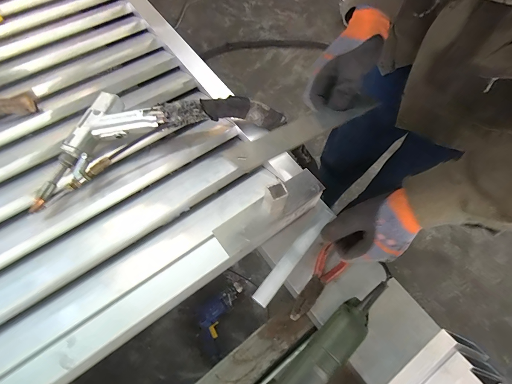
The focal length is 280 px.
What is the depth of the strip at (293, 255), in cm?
47.7
